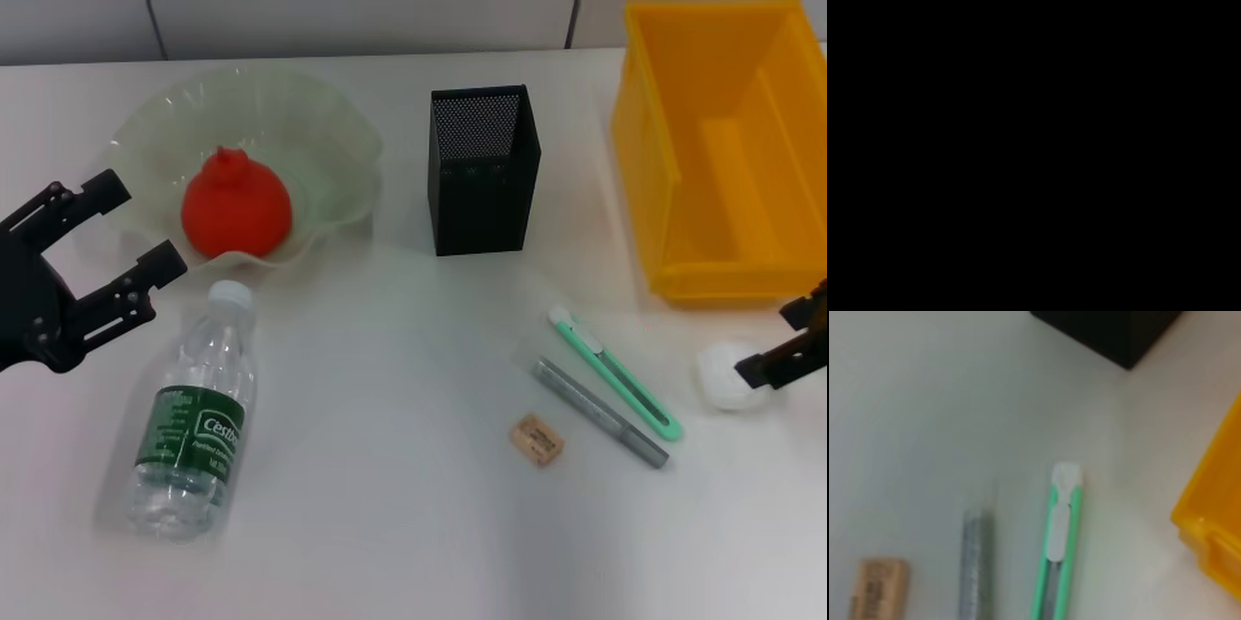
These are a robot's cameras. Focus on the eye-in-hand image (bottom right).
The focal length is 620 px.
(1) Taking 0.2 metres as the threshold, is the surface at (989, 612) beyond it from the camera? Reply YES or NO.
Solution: YES.
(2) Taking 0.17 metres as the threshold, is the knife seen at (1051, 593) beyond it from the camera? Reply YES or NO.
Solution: YES.
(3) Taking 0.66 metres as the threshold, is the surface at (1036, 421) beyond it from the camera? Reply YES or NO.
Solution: NO.
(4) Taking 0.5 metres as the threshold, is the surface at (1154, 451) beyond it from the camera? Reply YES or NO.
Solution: NO.
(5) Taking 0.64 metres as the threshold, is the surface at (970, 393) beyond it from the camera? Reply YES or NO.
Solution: NO.
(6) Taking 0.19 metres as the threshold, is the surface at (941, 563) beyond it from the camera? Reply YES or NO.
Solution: YES.
